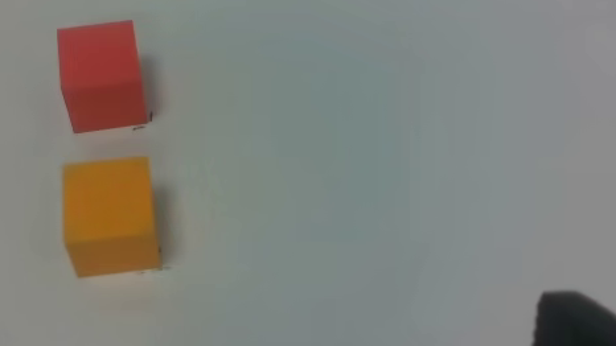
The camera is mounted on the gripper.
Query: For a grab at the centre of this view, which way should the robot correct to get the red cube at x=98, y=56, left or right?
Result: left
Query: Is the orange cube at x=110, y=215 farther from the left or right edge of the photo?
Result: right
